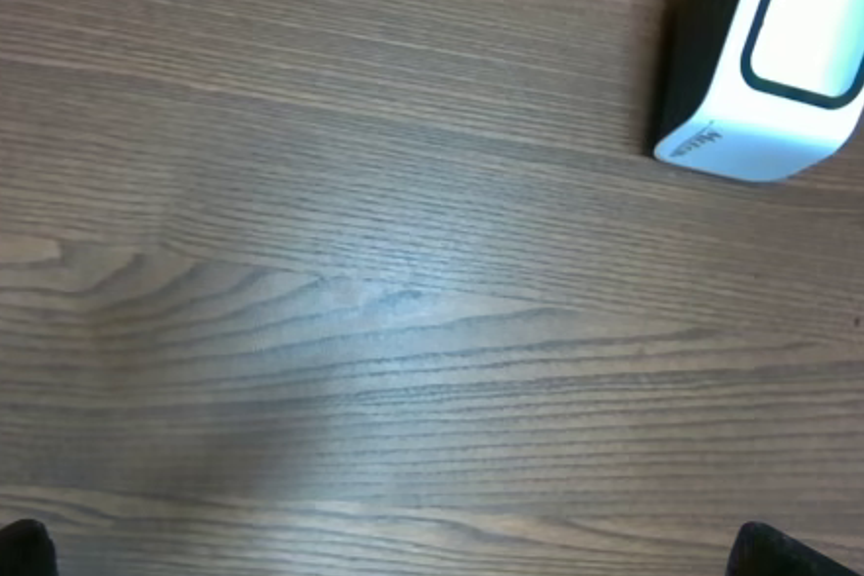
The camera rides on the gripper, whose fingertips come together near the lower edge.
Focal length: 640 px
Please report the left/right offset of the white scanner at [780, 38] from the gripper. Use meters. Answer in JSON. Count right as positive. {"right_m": 0.200}
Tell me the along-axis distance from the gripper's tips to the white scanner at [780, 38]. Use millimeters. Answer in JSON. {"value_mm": 279}
